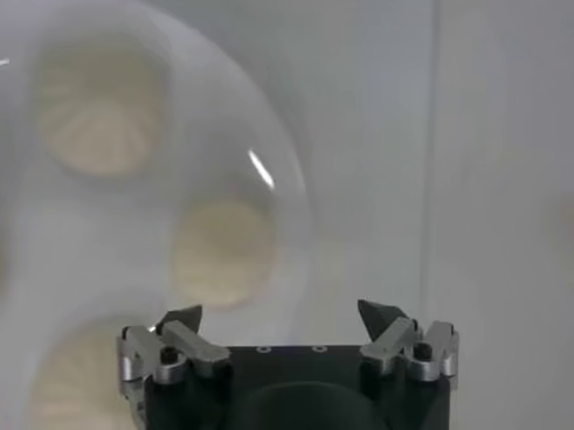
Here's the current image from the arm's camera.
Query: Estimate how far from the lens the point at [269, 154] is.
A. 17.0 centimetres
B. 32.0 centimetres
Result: B.
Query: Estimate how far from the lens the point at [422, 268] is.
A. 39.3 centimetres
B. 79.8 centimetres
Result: A.
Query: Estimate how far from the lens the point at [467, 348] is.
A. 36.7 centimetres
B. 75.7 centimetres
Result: A.
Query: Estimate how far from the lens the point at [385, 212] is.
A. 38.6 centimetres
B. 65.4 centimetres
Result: A.
